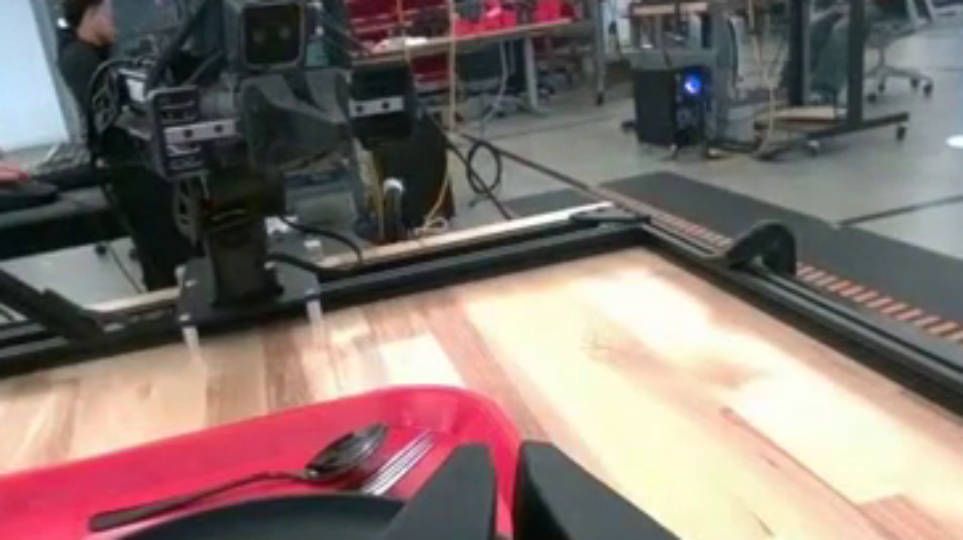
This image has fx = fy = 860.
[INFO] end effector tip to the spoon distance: 37cm
